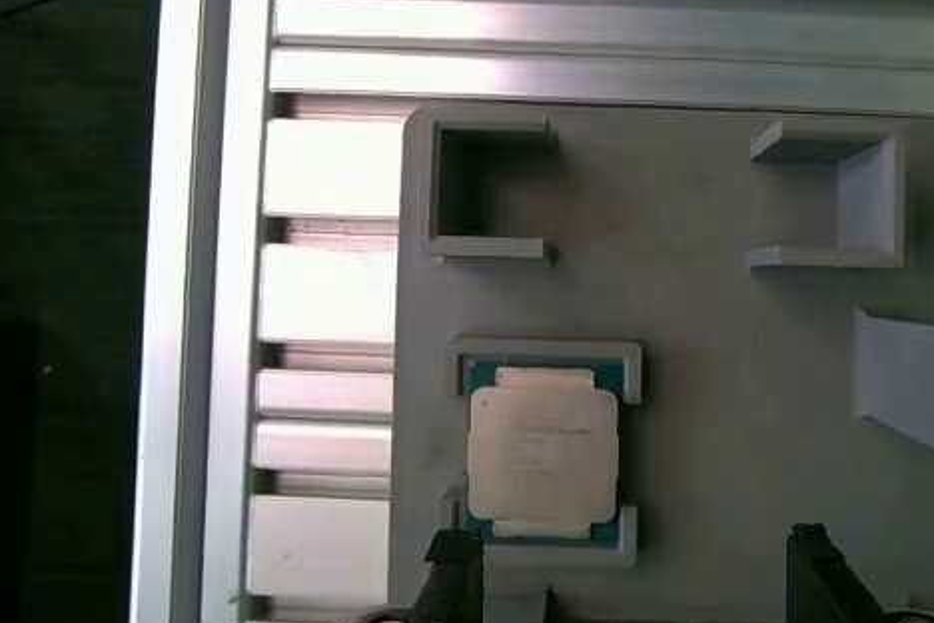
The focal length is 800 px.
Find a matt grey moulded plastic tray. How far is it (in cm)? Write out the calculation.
Position in the image: (651, 204)
Endpoints: (736, 622), (755, 113)
Apparent size = √((755 − 736)² + (622 − 113)²) = 509 px
Physical size ≈ 15.6 cm
Depth = focal length × physical size ÷ apparent size = 800 × 15.6 ÷ 509 = 24.5 cm
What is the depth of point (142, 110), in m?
1.11
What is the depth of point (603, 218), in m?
0.24
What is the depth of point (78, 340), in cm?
109.2
